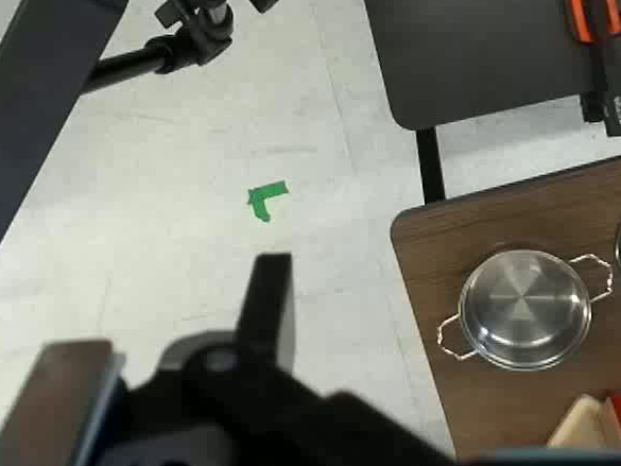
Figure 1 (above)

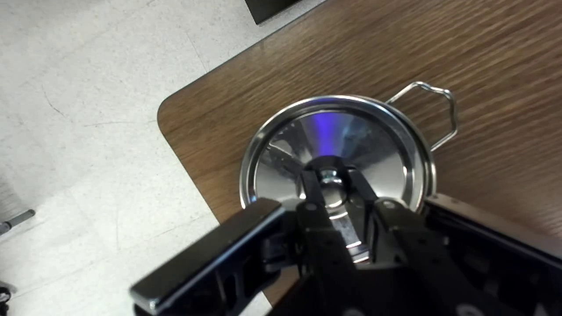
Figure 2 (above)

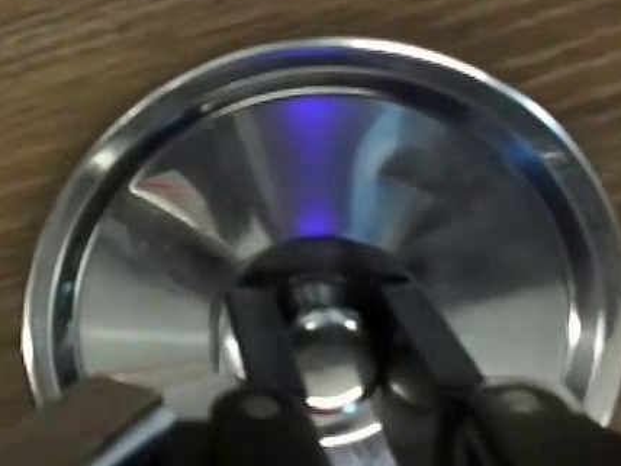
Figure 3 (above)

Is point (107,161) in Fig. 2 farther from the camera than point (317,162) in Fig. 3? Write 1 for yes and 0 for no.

1

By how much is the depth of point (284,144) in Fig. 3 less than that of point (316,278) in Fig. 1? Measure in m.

1.29 m.

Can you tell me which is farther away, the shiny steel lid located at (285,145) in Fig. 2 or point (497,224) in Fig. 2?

The shiny steel lid located at (285,145) in Fig. 2.

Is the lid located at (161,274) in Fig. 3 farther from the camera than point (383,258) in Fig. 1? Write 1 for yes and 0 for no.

0

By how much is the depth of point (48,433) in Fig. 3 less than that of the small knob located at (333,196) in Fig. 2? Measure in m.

0.05 m.

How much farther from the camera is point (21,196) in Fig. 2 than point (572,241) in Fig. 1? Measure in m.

0.49 m.

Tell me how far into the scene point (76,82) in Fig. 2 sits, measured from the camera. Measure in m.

0.96 m.

